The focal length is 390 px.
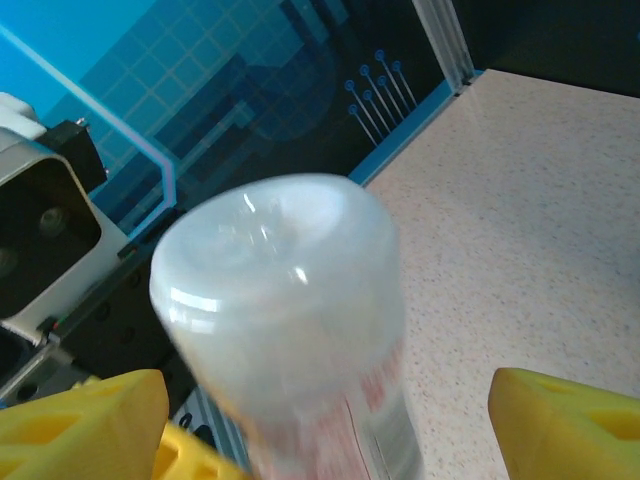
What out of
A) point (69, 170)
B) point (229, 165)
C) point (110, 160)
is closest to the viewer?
point (69, 170)

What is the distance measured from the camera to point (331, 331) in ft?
0.22

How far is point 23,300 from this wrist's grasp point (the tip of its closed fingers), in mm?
92

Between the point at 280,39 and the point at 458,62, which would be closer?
the point at 280,39

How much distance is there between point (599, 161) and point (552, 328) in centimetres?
22.9

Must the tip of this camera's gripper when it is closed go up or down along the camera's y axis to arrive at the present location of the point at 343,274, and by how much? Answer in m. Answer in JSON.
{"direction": "up", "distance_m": 0.029}

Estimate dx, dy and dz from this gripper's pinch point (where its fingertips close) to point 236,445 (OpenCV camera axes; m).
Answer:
(-0.120, 0.247, 0.450)

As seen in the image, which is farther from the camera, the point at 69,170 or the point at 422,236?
the point at 422,236

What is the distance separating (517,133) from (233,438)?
0.61 m

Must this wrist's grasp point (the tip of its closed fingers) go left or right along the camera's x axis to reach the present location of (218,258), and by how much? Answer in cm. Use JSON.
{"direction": "left", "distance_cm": 2.1}

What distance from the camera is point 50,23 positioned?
463 millimetres

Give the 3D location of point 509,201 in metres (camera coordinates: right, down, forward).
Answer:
(0.253, -0.057, 0.525)

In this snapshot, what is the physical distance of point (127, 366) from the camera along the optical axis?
5.91 inches

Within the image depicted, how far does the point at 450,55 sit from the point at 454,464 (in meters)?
0.66

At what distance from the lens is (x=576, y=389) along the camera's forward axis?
0.08 meters

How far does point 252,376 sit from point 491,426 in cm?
41.2

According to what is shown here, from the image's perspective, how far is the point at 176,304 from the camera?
70 millimetres

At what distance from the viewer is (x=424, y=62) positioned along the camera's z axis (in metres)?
0.72

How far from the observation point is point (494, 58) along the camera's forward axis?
0.67 metres

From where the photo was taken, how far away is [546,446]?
0.233 feet

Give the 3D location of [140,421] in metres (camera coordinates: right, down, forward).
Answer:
(-0.038, 0.037, 0.081)

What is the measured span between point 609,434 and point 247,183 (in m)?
0.65

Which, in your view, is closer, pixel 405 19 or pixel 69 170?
pixel 69 170

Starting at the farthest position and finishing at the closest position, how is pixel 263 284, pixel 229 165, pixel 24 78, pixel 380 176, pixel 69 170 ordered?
pixel 380 176, pixel 229 165, pixel 24 78, pixel 69 170, pixel 263 284

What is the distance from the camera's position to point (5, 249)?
10.3 cm

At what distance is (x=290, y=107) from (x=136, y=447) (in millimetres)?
626

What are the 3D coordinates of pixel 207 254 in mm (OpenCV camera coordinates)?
(-23, 2, 78)
